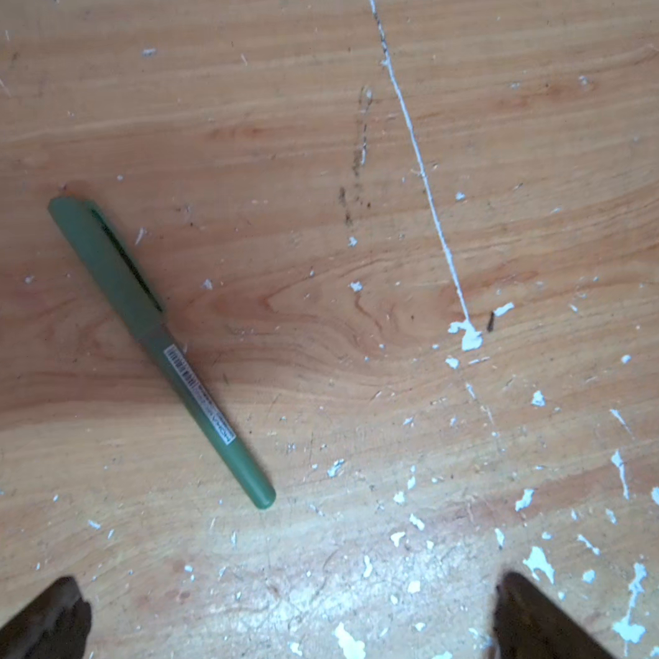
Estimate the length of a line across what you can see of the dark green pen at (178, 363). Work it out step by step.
Actual span: about 13.8 cm
Edges: (63, 196), (273, 502)
Span in pixels = sqrt((273 - 63)^2 + (502 - 196)^2) = 371 px
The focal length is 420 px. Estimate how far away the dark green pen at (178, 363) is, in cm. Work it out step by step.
Depth = focal length * actual span / span in pixels = 420 * 13.8 / 371 = 15.6 cm
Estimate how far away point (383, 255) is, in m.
0.19
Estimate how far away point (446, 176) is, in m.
0.19
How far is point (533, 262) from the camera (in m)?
0.20
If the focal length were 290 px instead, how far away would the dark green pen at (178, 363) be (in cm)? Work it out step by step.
Depth = focal length * actual span / span in pixels = 290 * 13.8 / 371 = 10.8 cm
